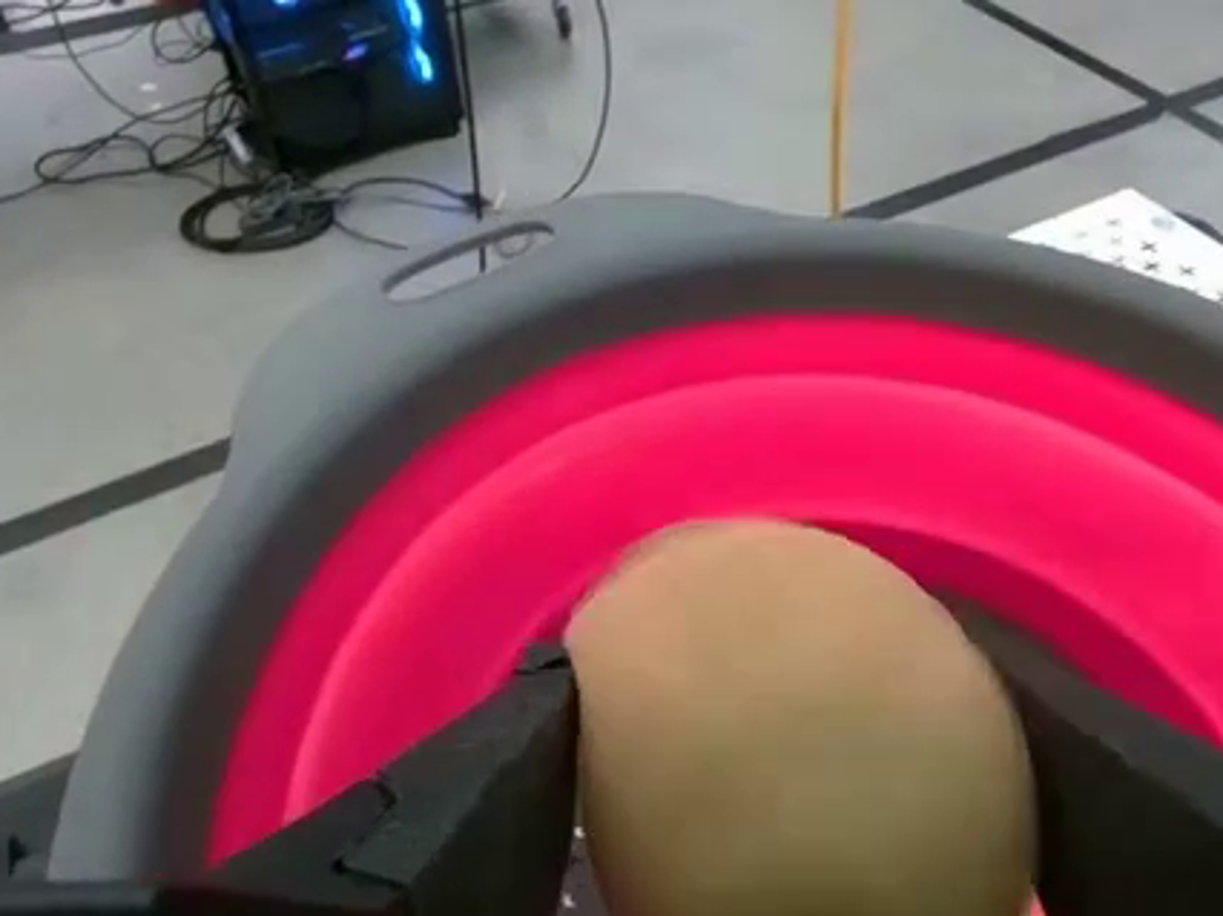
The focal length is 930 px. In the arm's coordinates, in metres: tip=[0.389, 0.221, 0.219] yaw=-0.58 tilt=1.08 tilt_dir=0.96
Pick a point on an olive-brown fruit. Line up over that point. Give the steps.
Olive-brown fruit: pixel (802, 759)
Going straight down, the gripper lands at: (779, 687)
Offset right in the image ≈ -0.001 m
Offset up in the image ≈ -0.017 m
Image right, in the arm's axes = (cos(yaw), sin(yaw)) = (cos(-0.58), sin(-0.58)) = (0.836, -0.548)
Image up, in the arm's axes = (-sin(yaw), cos(yaw)) = (0.548, 0.836)
Move = offset right * image right + offset up * image up = -0.001 * (0.836, -0.548) + (-0.017) * (0.548, 0.836) = (-0.010, -0.014) m
New position = tip + move = (0.389, 0.221) + (-0.010, -0.014) = (0.379, 0.207) m
Distance to move = sqrt((-0.010)^2 + (-0.014)^2) = 0.017 m
Lined up to begin with (within 0.02 m)? 0.017 < 0.02, so yes
